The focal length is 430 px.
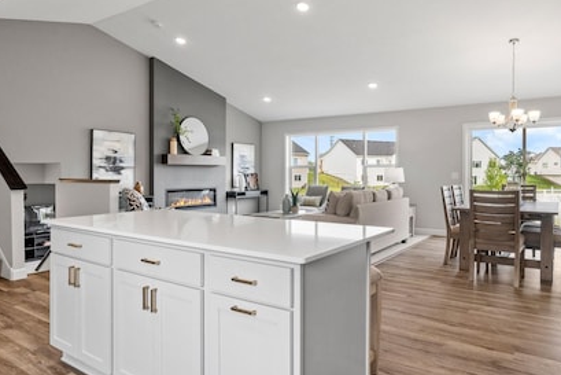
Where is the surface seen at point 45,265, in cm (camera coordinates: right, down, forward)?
(-269, 89, 502)

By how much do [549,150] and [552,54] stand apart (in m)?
2.10

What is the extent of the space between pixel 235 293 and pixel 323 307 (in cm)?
35

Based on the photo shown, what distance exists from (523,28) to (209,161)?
5.62 m

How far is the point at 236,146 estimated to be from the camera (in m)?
9.76

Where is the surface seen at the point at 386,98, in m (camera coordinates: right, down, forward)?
(1.95, -1.64, 7.79)

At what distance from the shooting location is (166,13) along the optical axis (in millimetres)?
5898

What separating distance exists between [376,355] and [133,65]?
6462 millimetres

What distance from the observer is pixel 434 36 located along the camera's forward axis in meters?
5.33

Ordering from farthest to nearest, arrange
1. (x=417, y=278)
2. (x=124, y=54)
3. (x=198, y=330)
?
(x=124, y=54) → (x=417, y=278) → (x=198, y=330)

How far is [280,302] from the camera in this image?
1.56m

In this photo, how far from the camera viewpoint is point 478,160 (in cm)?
761

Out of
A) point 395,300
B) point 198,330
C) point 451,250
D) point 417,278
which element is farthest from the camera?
point 451,250

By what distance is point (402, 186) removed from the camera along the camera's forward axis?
8.35 meters

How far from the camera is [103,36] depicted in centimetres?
678

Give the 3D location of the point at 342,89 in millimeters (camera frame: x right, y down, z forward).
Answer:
(1120, -1759, 7649)

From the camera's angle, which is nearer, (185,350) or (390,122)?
(185,350)

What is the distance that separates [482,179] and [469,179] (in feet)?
0.67

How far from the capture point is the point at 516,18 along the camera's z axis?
4668mm

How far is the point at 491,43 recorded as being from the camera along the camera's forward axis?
531cm

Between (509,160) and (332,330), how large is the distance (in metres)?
6.74

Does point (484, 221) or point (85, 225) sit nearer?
point (85, 225)

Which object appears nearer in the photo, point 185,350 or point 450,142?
point 185,350
